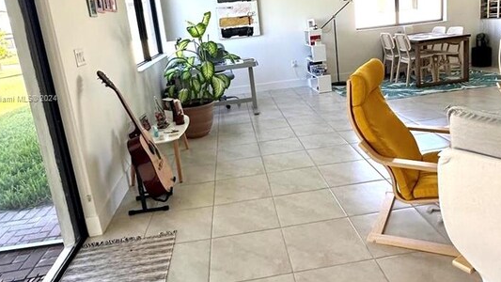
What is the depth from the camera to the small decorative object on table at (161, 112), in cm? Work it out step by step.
Edge pixels: (155, 97), (164, 128)
Real size parallel to the image plane ≈ 29.0 cm
Apparent size = √((164 - 155)² + (128 - 97)²) = 32 px
Focal length ≈ 350 px
Depth = focal length × real size / apparent size = 350 × 29.0 / 32 = 317.2 cm
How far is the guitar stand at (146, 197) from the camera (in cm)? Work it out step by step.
Edge pixels: (139, 178), (129, 215)
Real size parallel to the image plane ≈ 28.1 cm
Apparent size = √((139 - 129)² + (215 - 178)²) = 38 px
Depth = focal length × real size / apparent size = 350 × 28.1 / 38 = 258.8 cm
